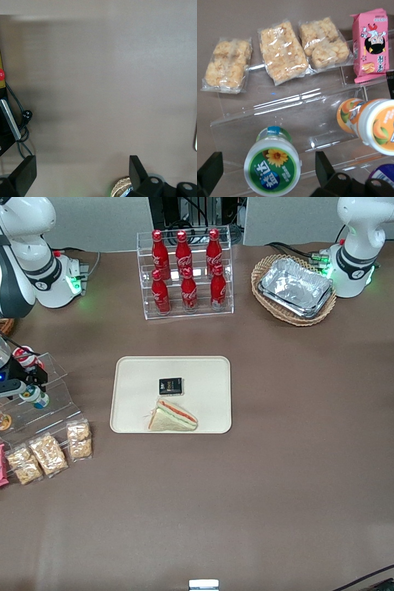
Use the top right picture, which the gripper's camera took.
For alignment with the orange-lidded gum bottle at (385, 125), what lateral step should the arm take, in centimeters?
For the orange-lidded gum bottle at (385, 125): 11.0cm right.
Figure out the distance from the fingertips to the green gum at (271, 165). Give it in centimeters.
The gap is 1.2cm.
